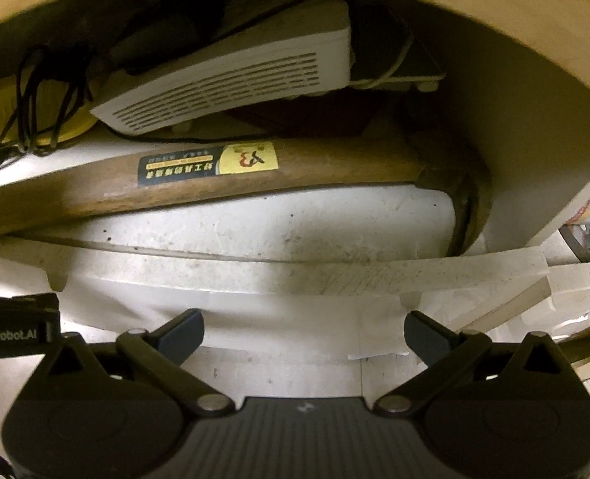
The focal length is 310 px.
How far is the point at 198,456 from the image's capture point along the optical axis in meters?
0.04

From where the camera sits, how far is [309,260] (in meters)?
0.15

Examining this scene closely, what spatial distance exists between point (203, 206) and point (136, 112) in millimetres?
73

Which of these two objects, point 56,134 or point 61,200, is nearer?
point 61,200

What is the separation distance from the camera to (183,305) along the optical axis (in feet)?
0.48

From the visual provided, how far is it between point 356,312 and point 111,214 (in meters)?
0.14

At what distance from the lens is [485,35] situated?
0.14 metres

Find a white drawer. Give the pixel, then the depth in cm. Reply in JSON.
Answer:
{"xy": [305, 278], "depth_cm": 13.3}

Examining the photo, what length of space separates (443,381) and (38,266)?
0.602 feet

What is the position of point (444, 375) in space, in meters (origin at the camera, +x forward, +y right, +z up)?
(0.063, 0.036, -0.033)

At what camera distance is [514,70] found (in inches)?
4.84

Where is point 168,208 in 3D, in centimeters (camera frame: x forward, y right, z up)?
(14.9, -6.5, 1.6)

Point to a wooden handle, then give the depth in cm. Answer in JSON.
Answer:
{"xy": [222, 182], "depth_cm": 14.0}

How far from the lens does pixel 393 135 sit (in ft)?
0.58

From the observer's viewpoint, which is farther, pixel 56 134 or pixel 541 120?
pixel 56 134

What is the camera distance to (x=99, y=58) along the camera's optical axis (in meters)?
0.14

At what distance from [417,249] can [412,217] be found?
20 mm

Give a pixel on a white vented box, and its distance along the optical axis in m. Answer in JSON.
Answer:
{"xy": [230, 83], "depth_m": 0.137}

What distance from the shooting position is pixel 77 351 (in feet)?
0.21
